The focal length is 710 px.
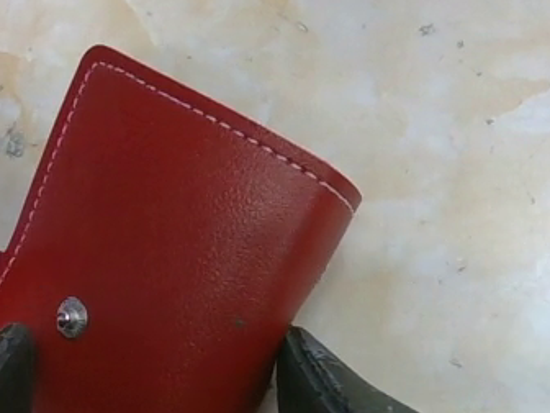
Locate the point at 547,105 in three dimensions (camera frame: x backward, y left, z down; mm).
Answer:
(-165, -57, -21)

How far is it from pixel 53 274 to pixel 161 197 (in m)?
0.027

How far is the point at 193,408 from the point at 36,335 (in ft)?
0.114

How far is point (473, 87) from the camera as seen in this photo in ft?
0.558

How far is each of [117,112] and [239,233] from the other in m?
0.034

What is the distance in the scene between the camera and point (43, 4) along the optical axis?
206mm

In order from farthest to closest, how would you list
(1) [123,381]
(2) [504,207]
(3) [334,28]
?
(3) [334,28] > (2) [504,207] > (1) [123,381]

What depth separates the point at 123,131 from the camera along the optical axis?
0.136m

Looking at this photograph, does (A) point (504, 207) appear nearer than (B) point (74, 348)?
No

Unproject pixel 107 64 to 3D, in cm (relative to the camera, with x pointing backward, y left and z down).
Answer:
(-13.8, 3.3, -2.8)

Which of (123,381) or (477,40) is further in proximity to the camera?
(477,40)

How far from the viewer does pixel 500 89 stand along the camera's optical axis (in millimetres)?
169

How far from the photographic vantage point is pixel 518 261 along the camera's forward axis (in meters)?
0.156

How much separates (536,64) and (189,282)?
0.093m

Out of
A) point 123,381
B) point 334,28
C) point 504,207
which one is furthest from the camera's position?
point 334,28

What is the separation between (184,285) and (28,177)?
0.079 m

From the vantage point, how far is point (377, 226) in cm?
16.4

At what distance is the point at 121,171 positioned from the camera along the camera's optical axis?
0.135 m

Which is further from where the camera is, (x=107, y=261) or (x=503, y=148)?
(x=503, y=148)

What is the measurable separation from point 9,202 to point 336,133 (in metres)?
0.089

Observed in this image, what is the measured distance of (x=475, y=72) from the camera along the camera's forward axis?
171 mm

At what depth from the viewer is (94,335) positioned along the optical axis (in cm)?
13.3

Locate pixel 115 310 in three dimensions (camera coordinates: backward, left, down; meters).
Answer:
(-0.133, 0.031, 0.020)
